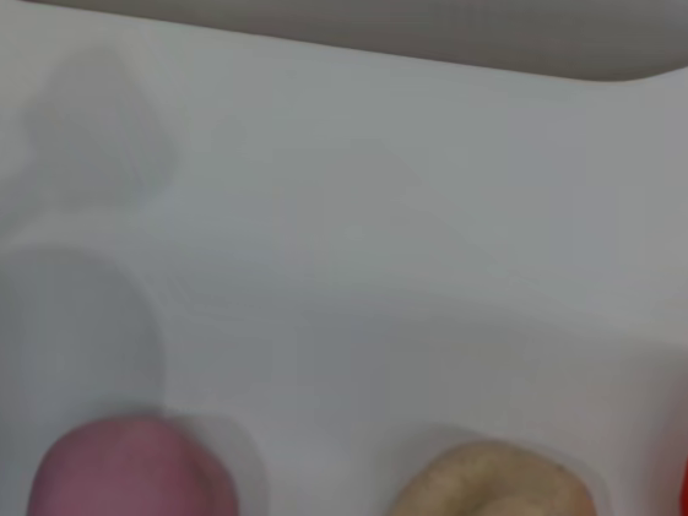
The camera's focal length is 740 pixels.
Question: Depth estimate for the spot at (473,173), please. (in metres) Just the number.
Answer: 0.290

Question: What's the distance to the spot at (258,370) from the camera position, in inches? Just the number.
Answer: 10.5

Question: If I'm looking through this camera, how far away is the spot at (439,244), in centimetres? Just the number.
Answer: 27.7

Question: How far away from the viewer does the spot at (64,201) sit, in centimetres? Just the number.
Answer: 32.5

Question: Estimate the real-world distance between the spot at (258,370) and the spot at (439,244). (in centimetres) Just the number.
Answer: 8.1

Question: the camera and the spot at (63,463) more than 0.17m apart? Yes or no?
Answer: yes

